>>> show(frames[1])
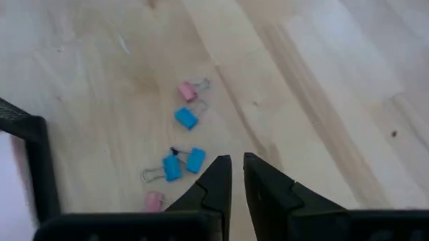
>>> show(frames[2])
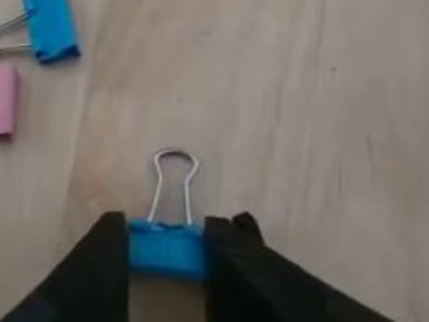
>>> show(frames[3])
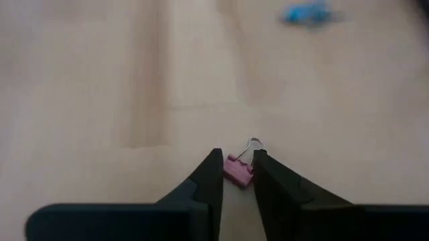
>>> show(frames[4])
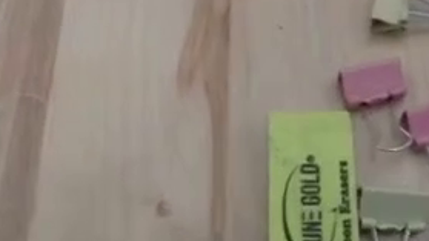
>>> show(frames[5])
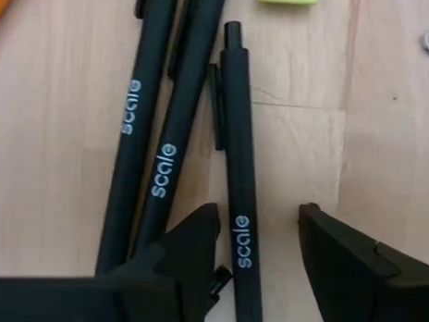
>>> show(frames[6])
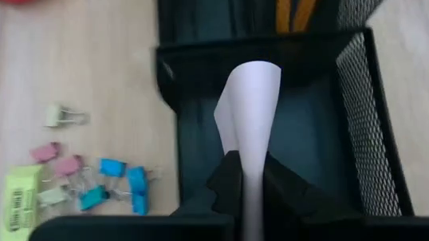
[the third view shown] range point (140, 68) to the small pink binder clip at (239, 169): 8 cm
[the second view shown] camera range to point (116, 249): 9 cm
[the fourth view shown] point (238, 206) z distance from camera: 12 cm
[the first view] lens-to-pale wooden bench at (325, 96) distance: 18 cm
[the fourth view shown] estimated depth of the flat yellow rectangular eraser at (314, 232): 11 cm
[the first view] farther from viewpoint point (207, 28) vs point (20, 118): Point (207, 28)
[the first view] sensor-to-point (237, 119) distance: 17 cm
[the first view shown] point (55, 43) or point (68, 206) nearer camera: Point (68, 206)
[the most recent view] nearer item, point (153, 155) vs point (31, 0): Point (153, 155)
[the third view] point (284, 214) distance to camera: 7 cm
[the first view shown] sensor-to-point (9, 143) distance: 14 cm
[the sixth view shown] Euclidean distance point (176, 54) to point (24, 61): 13 cm
